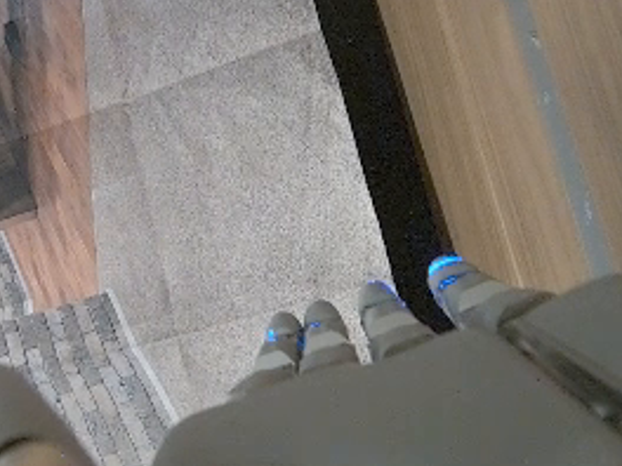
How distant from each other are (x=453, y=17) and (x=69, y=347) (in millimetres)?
400

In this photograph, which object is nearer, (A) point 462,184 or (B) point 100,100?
(A) point 462,184

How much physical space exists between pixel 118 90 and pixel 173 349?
23.8 centimetres

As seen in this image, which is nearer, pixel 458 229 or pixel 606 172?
pixel 606 172

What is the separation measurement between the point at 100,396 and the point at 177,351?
8.6cm

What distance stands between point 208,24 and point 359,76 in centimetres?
15.0

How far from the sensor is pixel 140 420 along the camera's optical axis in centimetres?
45.5

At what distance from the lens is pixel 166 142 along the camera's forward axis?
48.1 centimetres

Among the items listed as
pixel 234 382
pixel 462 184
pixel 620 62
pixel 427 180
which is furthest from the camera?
pixel 427 180

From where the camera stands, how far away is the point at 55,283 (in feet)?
1.535

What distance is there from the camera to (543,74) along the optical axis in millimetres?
270

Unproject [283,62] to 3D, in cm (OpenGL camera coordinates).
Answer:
(-2.9, 14.3, -48.7)

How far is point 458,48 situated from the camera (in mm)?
362

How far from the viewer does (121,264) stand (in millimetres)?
470

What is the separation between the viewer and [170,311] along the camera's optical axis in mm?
465

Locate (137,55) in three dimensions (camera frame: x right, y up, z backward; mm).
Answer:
(-171, 161, -489)

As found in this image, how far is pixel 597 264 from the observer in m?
0.268

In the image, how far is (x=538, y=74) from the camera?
0.274m

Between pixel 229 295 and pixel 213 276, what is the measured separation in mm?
22

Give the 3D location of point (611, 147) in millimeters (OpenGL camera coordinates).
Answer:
(109, 30, -234)

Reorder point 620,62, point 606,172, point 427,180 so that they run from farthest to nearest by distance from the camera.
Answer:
point 427,180
point 606,172
point 620,62

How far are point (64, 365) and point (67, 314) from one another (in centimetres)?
4.6

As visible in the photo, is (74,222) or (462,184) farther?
(74,222)
